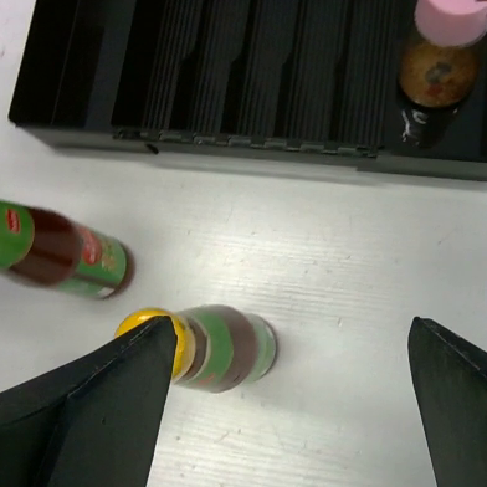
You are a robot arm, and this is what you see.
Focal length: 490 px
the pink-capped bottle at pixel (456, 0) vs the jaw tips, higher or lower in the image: Higher
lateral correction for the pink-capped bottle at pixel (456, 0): Right
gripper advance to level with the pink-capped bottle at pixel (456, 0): 23.1 cm
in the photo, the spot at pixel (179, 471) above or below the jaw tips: Below
